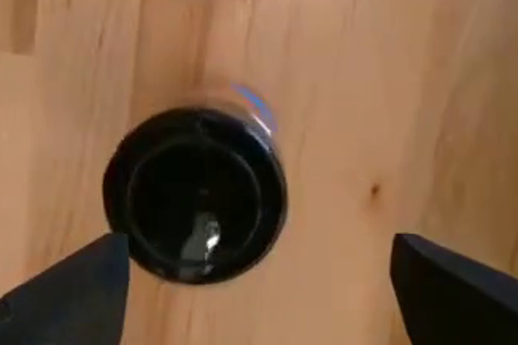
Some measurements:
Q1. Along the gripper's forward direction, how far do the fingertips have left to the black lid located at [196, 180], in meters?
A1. 0.014 meters.

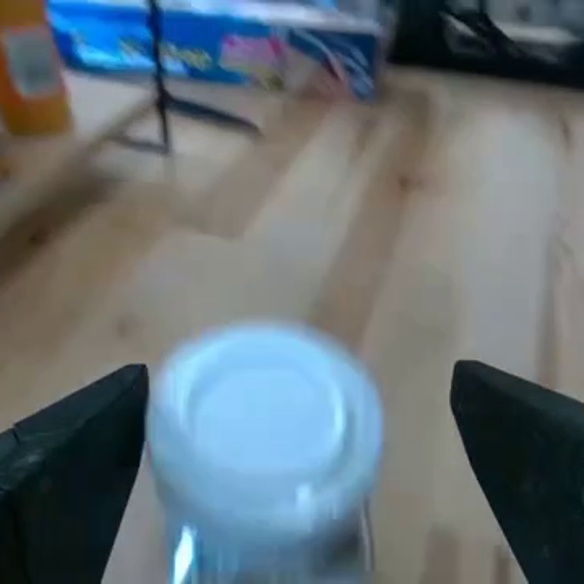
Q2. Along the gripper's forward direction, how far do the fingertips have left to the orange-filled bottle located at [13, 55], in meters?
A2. 0.213 meters.

